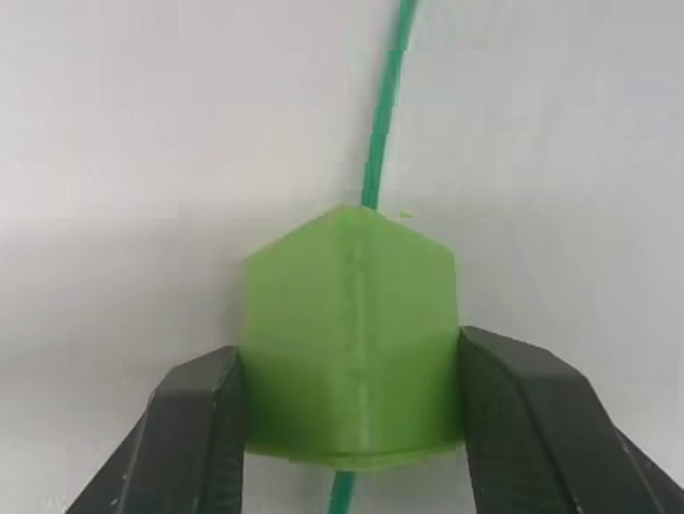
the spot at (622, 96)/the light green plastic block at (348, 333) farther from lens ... The spot at (622, 96).
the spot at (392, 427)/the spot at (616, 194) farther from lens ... The spot at (616, 194).
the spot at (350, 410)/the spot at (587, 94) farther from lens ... The spot at (587, 94).
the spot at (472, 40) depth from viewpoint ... 0.110m.
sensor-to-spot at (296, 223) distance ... 0.105m.
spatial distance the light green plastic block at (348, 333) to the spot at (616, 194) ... 0.052m.
